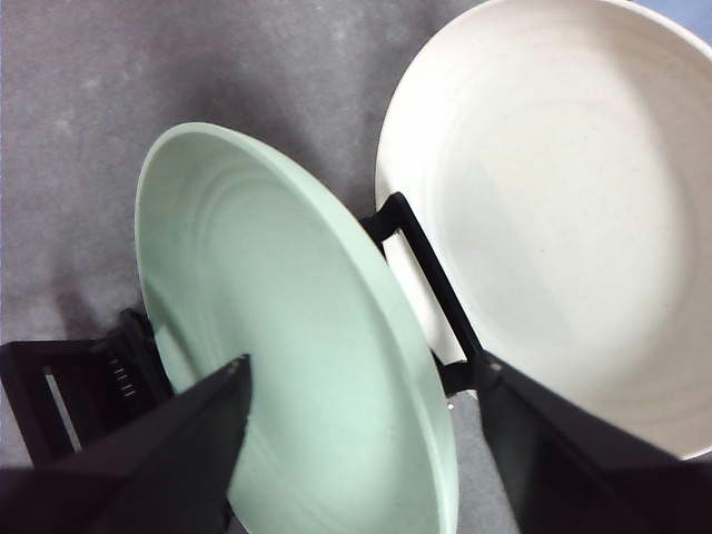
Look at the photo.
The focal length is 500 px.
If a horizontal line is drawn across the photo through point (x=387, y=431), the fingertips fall above it.
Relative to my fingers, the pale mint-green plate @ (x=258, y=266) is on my left.
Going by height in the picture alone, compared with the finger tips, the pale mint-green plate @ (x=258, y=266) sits higher.
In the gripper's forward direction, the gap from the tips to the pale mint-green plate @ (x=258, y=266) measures 0.084 m.
